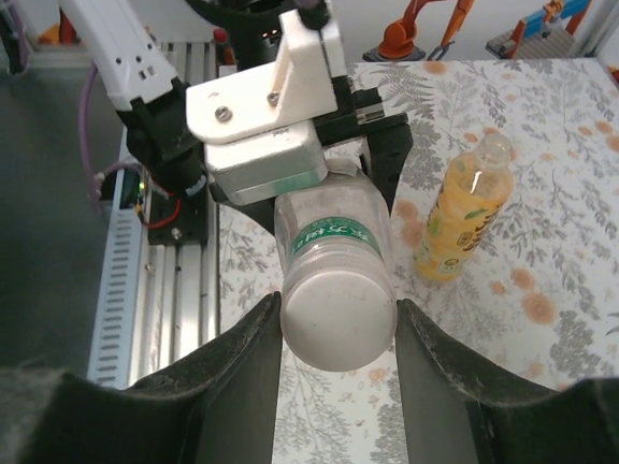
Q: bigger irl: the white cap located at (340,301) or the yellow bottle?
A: yellow bottle
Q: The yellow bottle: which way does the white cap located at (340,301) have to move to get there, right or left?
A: right
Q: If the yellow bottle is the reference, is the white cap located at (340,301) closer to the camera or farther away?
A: closer
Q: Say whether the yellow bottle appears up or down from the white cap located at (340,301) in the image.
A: up
